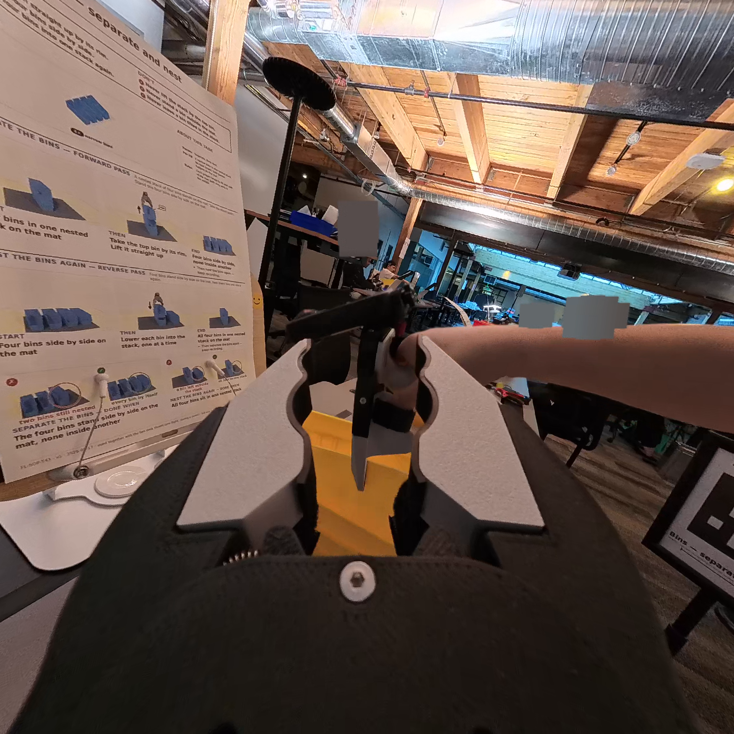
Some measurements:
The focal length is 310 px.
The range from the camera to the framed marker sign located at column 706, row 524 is 25.5 inches.
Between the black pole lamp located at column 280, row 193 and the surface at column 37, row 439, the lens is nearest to the surface at column 37, row 439.
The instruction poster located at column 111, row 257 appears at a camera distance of 12.3 inches.
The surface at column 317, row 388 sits 38.6 inches from the camera.
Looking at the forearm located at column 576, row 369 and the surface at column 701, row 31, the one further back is the surface at column 701, row 31.
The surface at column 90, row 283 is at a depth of 11.7 inches.
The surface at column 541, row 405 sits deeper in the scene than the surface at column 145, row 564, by 85.6 inches.
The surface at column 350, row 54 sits 98.3 inches from the camera.
